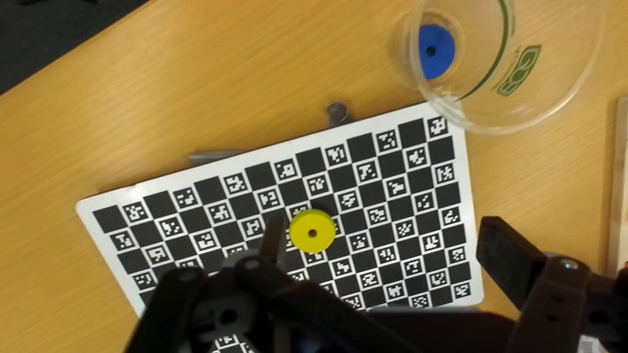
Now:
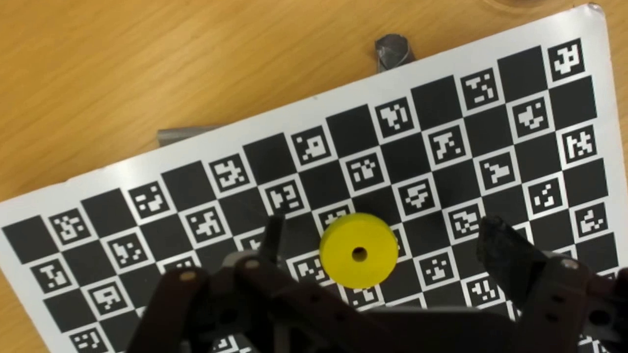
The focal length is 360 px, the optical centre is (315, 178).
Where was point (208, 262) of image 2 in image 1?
[221, 235]
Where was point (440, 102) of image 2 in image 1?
[363, 147]
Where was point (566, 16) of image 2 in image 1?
[439, 101]
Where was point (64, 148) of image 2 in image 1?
[128, 162]
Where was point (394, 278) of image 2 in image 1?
[333, 246]
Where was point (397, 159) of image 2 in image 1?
[337, 178]
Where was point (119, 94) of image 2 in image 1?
[165, 131]
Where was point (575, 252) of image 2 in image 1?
[441, 234]
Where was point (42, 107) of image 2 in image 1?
[115, 136]
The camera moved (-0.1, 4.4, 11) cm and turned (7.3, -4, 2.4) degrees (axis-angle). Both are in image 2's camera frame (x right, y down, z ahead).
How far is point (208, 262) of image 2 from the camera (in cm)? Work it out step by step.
In image 1: (221, 235)
Lens distortion: small
Corrected for the turn = (221, 235) rotated by (-7.3, 4, -2.4) degrees = (249, 285)
Parallax in x = 249 - 208 = 41 px
Pixels from centre = 249 - 315 = -66 px
Depth = (focal length * move right - pixels from centre * move ahead) / parallax = (360 * (-0.1) - (-66) * 11) / 41 = (-36 - (-726)) / 41 = 690 / 41 = 16.8 cm
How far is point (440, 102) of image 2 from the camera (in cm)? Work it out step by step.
In image 1: (363, 147)
Lens distortion: small
Corrected for the turn = (363, 147) rotated by (-7.3, 4, -2.4) degrees = (388, 190)
Parallax in y = 190 - 102 = 88 px
Pixels from centre = 190 - 178 = 12 px
Depth = (focal length * move down - pixels from centre * move ahead) / parallax = (360 * 4.4 - 12 * 11) / 88 = (1584 - 132) / 88 = 1452 / 88 = 16.5 cm
